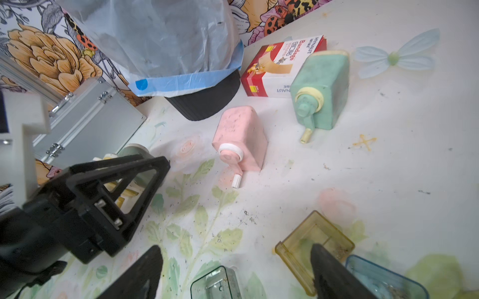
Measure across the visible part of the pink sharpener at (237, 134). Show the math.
Physical size ≈ 9.5 cm
Opposite edges: (226, 110), (254, 170)
Apparent size = √((254 - 226)² + (170 - 110)²) = 66 px
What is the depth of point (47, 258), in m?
0.136
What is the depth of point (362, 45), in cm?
30.5
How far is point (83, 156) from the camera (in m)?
0.481
